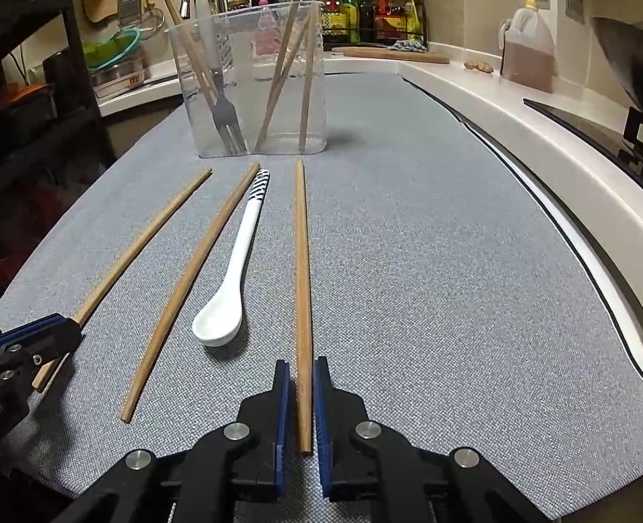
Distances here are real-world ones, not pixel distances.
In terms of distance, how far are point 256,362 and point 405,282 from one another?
0.289ft

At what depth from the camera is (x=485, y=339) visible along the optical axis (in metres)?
0.136

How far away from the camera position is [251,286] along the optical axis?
16.8cm

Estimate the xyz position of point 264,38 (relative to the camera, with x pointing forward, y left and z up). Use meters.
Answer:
(0.235, 0.047, 0.204)

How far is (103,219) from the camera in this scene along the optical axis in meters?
0.241

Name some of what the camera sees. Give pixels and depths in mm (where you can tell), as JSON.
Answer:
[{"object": "dark shelf rack", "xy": [76, 48]}, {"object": "spoon", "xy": [232, 285], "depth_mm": 159}]

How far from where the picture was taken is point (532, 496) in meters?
0.076

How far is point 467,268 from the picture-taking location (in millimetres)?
173

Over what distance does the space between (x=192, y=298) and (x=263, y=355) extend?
57 millimetres

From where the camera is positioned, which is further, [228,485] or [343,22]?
[343,22]

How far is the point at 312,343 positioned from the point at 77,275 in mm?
182

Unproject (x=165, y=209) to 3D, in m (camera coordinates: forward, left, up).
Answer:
(0.237, 0.126, 0.045)

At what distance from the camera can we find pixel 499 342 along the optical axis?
0.441ft

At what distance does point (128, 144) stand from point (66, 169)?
223mm

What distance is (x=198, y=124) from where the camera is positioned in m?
0.301

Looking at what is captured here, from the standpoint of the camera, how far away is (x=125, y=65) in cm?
90.2

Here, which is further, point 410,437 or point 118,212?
point 118,212

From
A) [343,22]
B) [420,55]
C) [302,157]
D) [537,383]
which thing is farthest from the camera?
[343,22]
